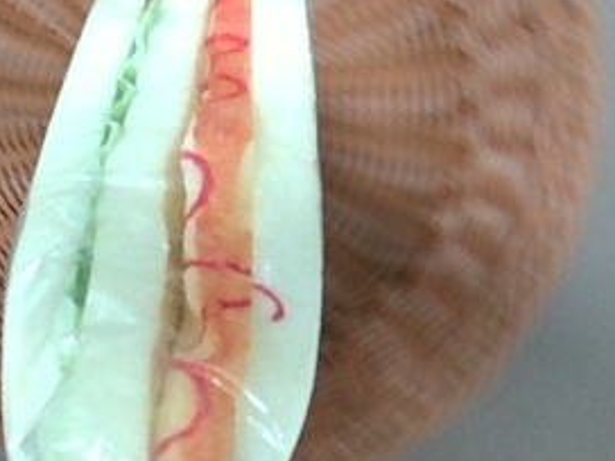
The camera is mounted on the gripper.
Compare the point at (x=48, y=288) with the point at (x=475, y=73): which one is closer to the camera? I'd say the point at (x=48, y=288).
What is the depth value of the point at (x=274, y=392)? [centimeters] 13.9 centimeters.
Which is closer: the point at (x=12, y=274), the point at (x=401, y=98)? The point at (x=12, y=274) is nearer.
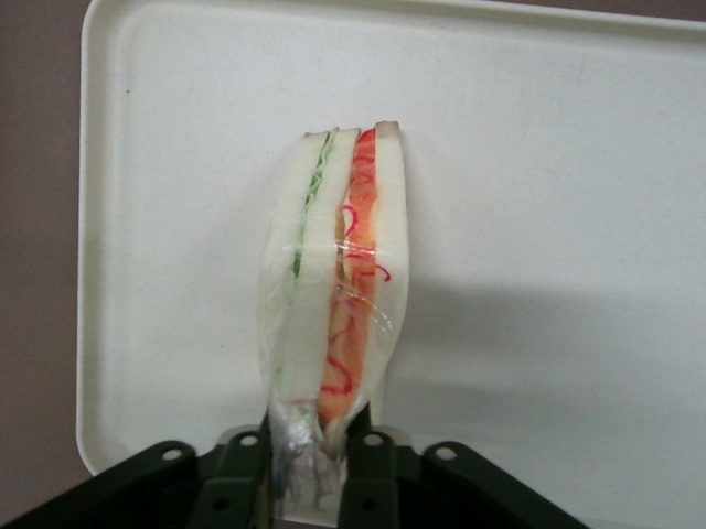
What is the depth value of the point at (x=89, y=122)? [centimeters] 21.1 centimeters.
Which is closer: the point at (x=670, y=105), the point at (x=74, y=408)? The point at (x=670, y=105) is nearer.
